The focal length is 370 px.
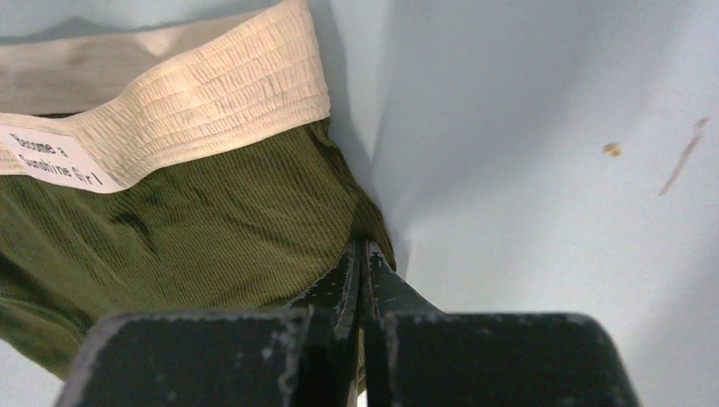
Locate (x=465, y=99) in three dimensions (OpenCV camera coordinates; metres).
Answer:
(0.034, -0.035, 0.119)

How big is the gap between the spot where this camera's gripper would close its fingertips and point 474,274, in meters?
0.05

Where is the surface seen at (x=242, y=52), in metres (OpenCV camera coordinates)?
(-0.039, -0.050, 0.118)

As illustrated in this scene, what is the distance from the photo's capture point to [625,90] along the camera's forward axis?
0.11 metres

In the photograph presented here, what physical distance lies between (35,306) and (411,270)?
0.726 ft

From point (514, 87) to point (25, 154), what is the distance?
195 millimetres

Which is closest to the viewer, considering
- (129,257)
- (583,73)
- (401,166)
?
(583,73)

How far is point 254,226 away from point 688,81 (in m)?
0.15

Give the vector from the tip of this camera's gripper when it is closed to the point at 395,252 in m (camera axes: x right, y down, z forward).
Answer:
(0.014, 0.003, 0.004)

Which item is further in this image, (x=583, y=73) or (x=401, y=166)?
(x=401, y=166)

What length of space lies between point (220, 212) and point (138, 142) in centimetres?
4.1

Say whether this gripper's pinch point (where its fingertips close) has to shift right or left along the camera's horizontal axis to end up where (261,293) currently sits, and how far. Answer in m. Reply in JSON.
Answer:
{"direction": "left", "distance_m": 0.048}

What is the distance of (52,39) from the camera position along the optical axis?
139mm

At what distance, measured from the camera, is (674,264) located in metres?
0.13

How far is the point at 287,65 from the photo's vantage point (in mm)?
119

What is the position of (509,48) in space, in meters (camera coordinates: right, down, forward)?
(0.045, -0.048, 0.110)

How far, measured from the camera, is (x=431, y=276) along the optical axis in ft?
0.51

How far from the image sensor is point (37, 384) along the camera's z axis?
275 millimetres

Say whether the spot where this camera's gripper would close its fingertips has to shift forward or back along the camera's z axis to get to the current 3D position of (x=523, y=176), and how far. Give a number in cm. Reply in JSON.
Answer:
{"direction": "back", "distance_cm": 2.2}

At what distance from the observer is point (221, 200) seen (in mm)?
152

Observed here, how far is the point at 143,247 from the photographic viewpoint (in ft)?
0.56

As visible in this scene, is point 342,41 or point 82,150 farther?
point 82,150

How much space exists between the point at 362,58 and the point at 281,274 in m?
0.10

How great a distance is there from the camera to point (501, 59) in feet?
0.37

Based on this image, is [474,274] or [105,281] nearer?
[474,274]

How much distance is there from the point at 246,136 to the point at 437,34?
0.07 m

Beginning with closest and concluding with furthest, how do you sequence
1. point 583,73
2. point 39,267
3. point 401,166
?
point 583,73
point 401,166
point 39,267
